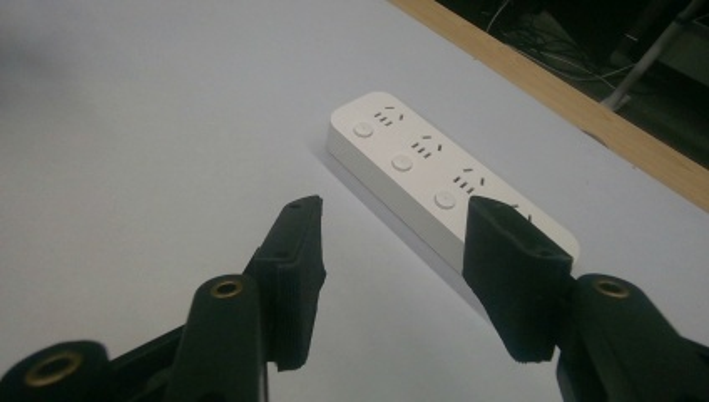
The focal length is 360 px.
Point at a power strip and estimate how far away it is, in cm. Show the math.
Location: (422, 175)
Edge pixels: (417, 233), (474, 159)
Apparent size = √((474 − 417)² + (233 − 159)²) = 93 px
True size ≈ 7.3 cm
Depth = focal length × true size / apparent size = 360 × 7.3 / 93 = 28.3 cm
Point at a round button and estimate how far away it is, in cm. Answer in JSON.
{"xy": [443, 198], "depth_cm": 25.1}
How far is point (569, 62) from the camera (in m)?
1.655
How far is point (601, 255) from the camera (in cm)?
28.1
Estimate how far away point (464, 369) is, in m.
0.218
